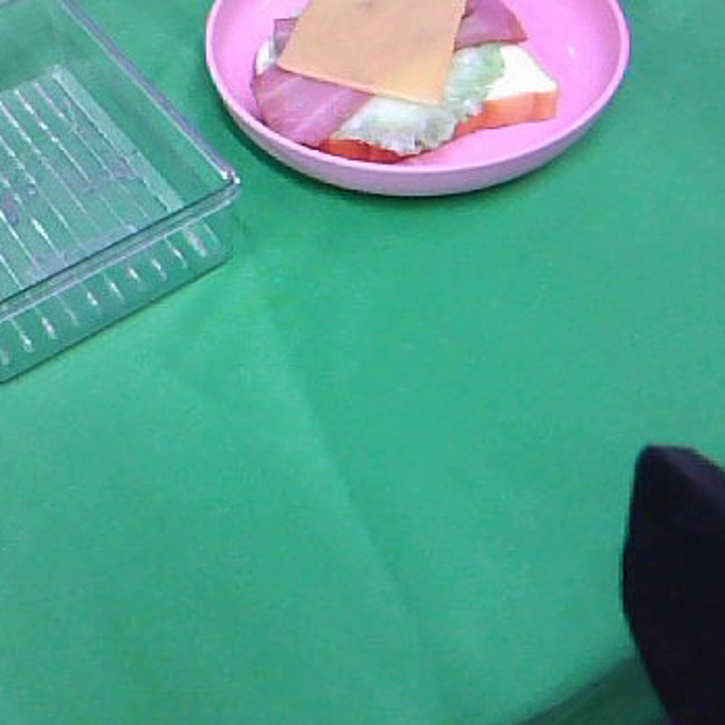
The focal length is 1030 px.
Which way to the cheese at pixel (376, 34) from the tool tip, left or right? Aligning the TCP with the cheese at pixel (376, 34) requires a shift to the right.
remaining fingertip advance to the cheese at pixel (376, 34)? Projected onto the approach axis, the distance from the fingertips to the cheese at pixel (376, 34) comes to 415 millimetres.
